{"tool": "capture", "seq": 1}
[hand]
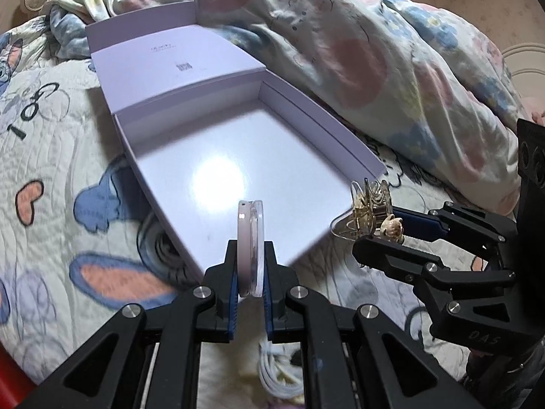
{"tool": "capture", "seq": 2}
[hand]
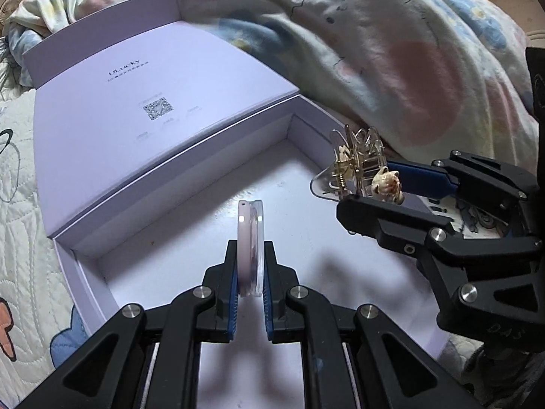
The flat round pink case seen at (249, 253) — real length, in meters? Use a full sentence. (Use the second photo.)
The longest side of the flat round pink case seen at (249, 253) is approximately 0.044 m.
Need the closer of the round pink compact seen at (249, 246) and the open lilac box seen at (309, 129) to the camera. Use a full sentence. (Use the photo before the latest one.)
Between the open lilac box seen at (309, 129) and the round pink compact seen at (249, 246), the nearer to the camera turns out to be the round pink compact.
